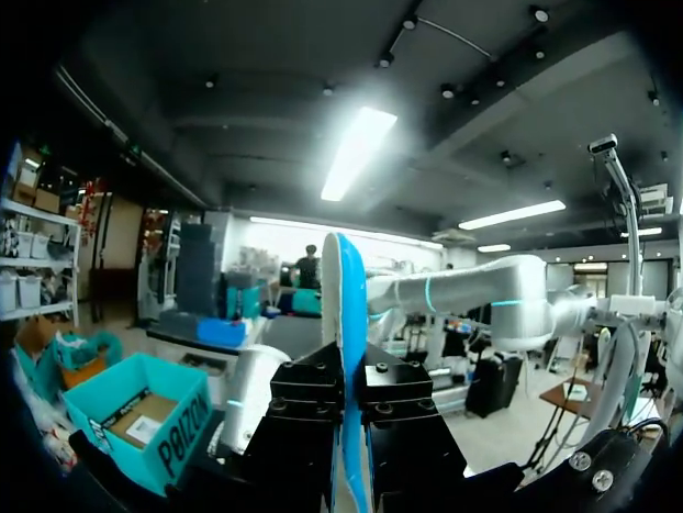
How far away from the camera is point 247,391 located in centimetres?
29.7

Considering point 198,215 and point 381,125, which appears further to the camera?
point 198,215

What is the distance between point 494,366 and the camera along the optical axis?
1.56 meters

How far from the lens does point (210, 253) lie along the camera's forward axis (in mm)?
1574

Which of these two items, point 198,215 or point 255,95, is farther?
point 198,215

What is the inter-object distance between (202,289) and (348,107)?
2391mm

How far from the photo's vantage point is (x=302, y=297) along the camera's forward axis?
296.3cm

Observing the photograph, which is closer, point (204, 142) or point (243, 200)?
point (204, 142)

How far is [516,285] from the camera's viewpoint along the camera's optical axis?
324mm

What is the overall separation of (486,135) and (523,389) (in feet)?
10.59

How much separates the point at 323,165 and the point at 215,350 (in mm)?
3311

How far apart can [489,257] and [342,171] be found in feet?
16.87

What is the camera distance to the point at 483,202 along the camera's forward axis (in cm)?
379.7

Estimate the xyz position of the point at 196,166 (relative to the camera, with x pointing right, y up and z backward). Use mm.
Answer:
(-2918, 1799, -3713)

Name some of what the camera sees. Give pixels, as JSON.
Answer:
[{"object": "blue foam insole", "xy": [346, 309]}]

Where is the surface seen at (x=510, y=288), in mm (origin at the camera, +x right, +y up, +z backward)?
(299, -55, -332)

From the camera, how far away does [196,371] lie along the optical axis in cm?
54.2

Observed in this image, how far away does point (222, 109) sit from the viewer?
2156mm
